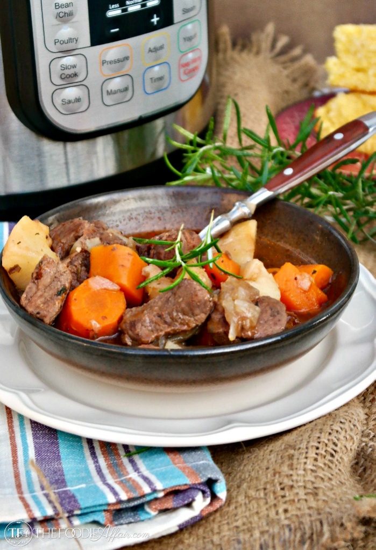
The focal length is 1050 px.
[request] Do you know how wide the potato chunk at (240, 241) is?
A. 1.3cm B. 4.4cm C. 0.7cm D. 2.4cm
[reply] D.
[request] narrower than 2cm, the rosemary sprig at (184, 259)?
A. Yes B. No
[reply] B.
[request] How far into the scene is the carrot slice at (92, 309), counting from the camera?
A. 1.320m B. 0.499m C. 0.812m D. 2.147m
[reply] B.
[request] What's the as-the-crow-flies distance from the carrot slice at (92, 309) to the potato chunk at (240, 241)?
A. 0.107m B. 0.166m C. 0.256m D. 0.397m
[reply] A.
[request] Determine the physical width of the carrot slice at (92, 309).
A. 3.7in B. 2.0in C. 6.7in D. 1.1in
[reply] D.
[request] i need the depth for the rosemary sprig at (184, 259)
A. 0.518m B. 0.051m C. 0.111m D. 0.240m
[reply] A.
